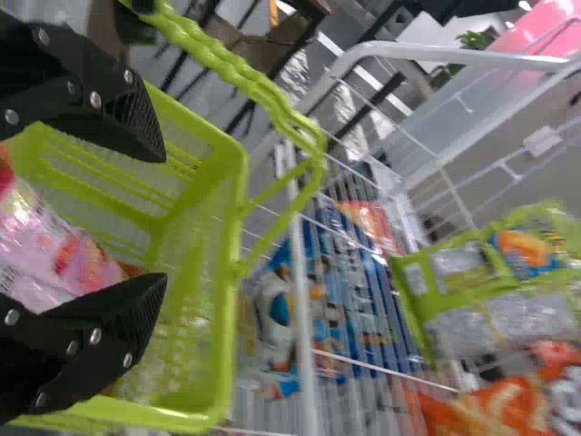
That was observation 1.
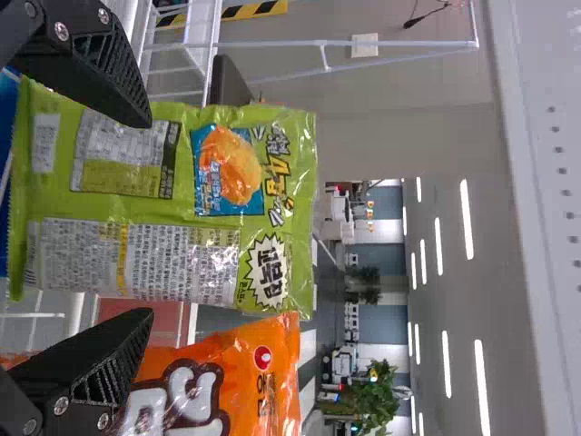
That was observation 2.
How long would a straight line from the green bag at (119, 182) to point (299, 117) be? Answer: They're about 0.142 m apart.
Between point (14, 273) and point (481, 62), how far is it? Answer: About 1.656 m, straight-line.
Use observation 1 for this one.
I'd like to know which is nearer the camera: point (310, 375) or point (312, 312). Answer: Point (310, 375), by the look of it.
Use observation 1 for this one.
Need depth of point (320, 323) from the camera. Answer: Somewhere near 0.486 m.
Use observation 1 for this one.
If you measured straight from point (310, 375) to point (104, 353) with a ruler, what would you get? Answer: Somewhere around 0.204 m.
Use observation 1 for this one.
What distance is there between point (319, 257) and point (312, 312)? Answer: 0.081 m
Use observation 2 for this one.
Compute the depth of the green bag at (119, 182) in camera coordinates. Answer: About 0.231 m.
